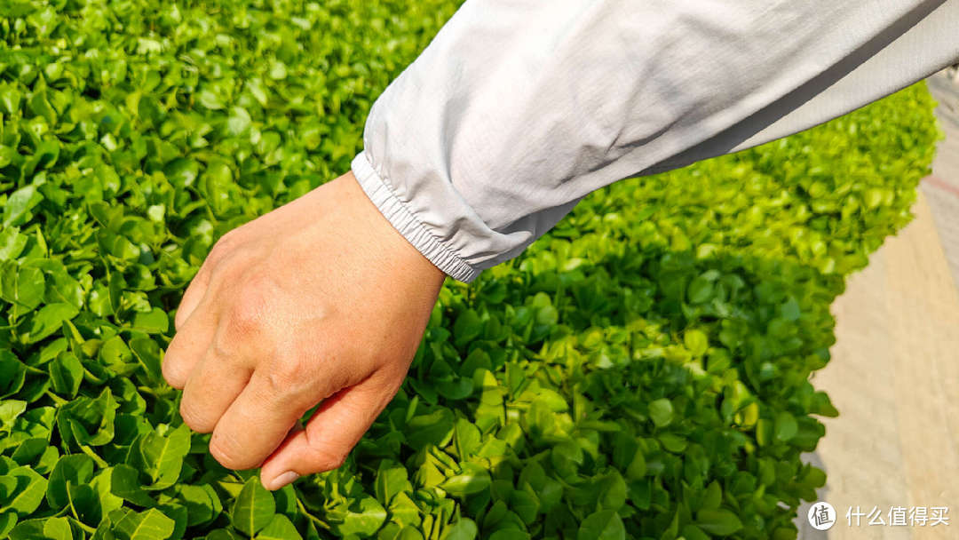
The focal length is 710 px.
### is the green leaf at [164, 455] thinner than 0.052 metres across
Yes

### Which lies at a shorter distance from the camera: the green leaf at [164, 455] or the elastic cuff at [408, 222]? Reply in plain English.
The elastic cuff, by the look of it.

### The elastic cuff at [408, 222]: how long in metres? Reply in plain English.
My estimate is 0.073 metres.

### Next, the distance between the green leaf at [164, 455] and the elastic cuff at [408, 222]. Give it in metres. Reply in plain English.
Roughly 0.176 metres in a straight line.

